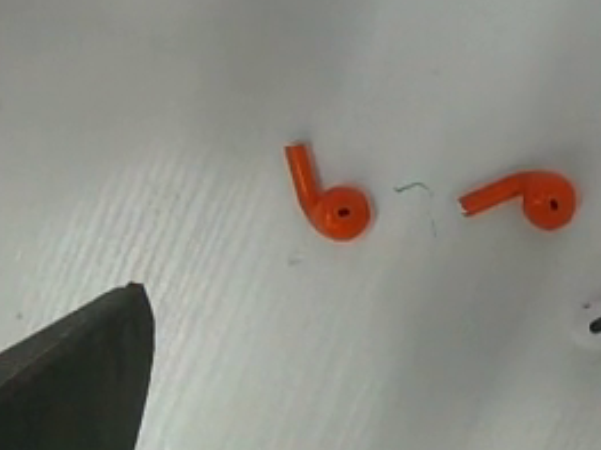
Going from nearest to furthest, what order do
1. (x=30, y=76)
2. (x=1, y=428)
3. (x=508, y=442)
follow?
1. (x=1, y=428)
2. (x=508, y=442)
3. (x=30, y=76)

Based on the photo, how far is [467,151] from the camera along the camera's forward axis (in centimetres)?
25.2

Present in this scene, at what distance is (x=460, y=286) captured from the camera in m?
0.252

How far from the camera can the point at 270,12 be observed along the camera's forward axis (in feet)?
0.855

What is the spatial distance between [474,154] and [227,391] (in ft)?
0.322

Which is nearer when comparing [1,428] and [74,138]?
[1,428]

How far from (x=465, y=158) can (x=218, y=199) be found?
72 mm

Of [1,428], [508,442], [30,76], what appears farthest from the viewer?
[30,76]

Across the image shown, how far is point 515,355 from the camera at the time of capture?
0.249 m

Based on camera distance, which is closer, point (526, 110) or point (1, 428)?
point (1, 428)

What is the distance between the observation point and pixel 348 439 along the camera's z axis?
0.256m

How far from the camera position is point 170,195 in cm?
26.4

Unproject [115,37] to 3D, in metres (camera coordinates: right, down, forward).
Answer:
(-0.053, -0.055, 0.267)

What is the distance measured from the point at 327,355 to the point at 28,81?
11.9 cm

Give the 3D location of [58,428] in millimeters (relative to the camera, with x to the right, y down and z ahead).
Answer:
(-29, 25, 113)

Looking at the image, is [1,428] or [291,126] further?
[291,126]

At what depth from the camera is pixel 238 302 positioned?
261mm

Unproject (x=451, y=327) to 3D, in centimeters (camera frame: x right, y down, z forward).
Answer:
(4.3, 2.9, 25.2)

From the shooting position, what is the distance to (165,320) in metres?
0.264

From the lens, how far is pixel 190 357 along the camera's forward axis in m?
0.263

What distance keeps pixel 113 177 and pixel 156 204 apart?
0.050 feet

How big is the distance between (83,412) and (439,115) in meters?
0.159

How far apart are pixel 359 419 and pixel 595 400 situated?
2.64 inches
